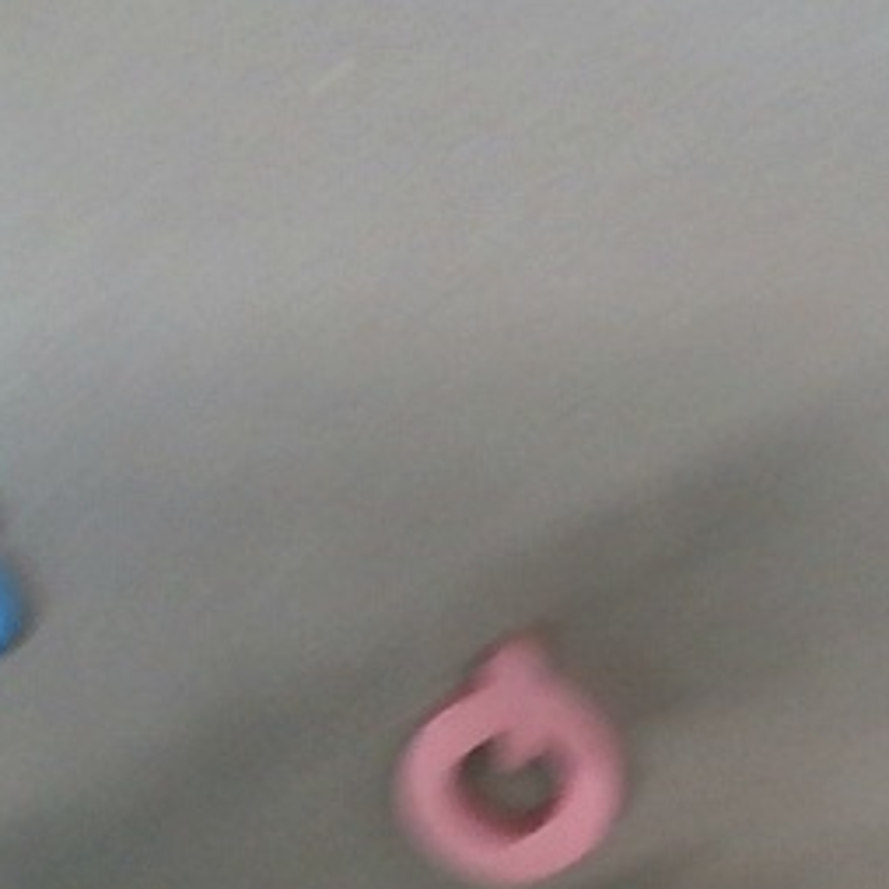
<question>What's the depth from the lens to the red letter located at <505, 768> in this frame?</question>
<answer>0.216 m</answer>
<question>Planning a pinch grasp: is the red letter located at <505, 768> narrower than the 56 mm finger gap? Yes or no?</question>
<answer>yes</answer>
